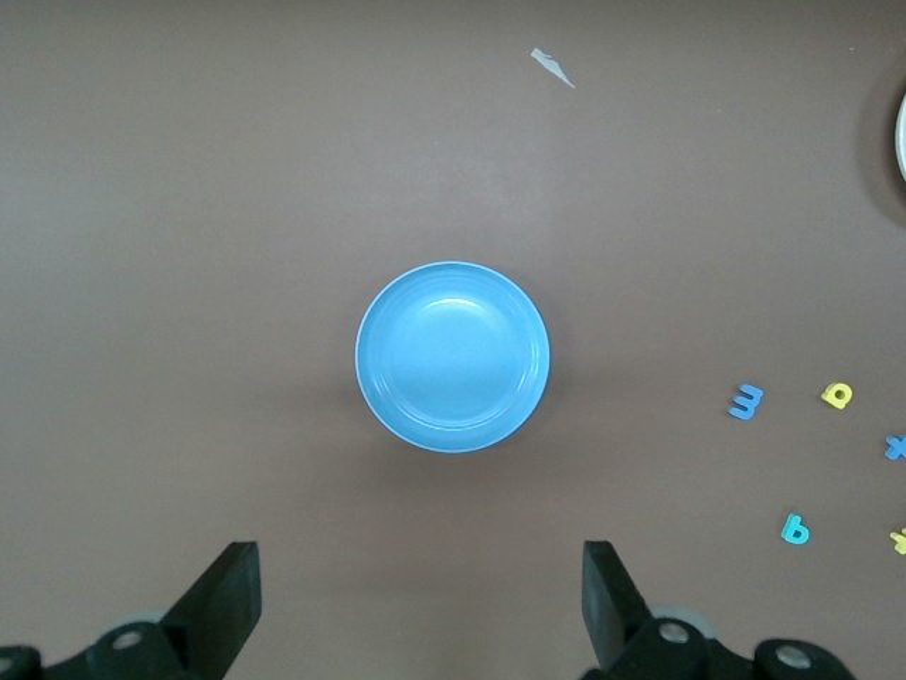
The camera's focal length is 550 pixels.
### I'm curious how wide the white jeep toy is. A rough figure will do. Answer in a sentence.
The camera can't see the white jeep toy from here.

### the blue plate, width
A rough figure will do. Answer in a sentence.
The span of the blue plate from edge to edge is 199 mm.

